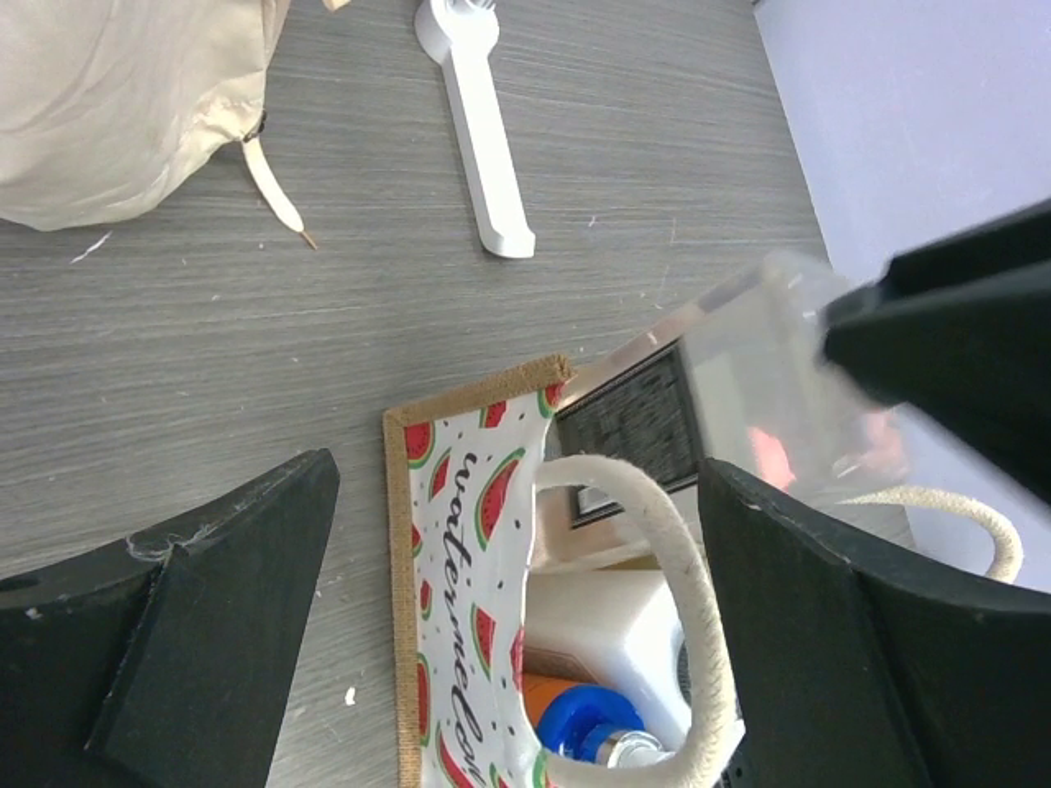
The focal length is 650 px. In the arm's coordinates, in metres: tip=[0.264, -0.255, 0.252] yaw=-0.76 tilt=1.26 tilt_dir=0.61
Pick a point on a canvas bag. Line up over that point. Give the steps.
Canvas bag: pixel (122, 94)
Where the gripper would land: (285, 545)
Gap right in the image ≈ -0.101 m
Gap up in the image ≈ 0.126 m
Image right, in the arm's axes = (cos(yaw), sin(yaw)) = (cos(-0.76), sin(-0.76)) = (0.725, -0.689)
Image up, in the arm's axes = (-sin(yaw), cos(yaw)) = (0.689, 0.725)
Move = gap right * image right + gap up * image up = -0.101 * (0.725, -0.689) + 0.126 * (0.689, 0.725) = (0.014, 0.161) m
Goal = tip + move = (0.264, -0.255) + (0.014, 0.161) = (0.278, -0.094) m
Length of the move = sqrt(0.014^2 + 0.161^2) = 0.162 m
Lined up already (within 0.02 m)? 0.162 >= 0.02, so no
